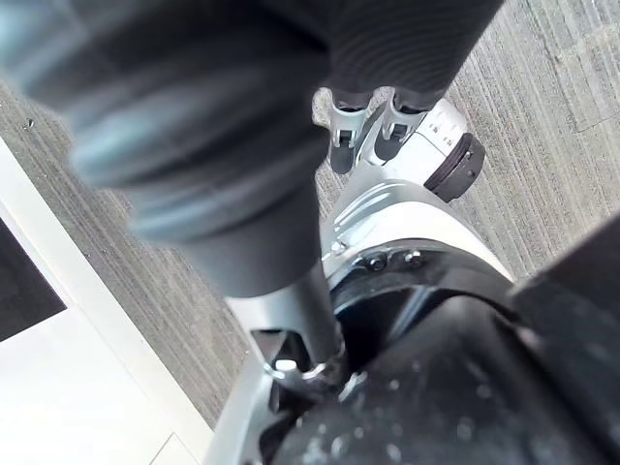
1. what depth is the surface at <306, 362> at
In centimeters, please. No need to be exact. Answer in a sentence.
The distance from the camera to the surface at <306, 362> comes out to 8 cm.
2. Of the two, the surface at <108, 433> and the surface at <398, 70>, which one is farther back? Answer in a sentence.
Between the surface at <398, 70> and the surface at <108, 433>, the one that lies farther from the camera is the surface at <108, 433>.
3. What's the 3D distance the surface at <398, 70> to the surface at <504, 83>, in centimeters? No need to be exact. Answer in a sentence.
The distance separating the surface at <398, 70> and the surface at <504, 83> is roughly 57 cm.
